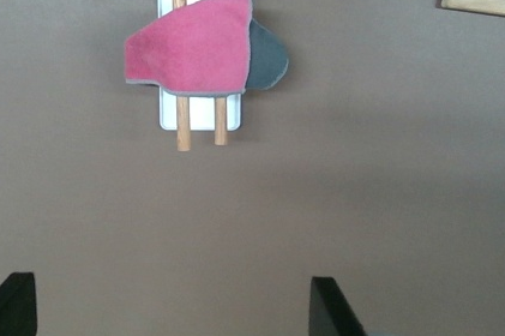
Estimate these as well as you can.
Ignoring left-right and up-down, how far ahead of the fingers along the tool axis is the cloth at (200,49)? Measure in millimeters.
about 318mm
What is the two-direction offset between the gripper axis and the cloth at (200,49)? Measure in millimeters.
6mm to the right, then 112mm up
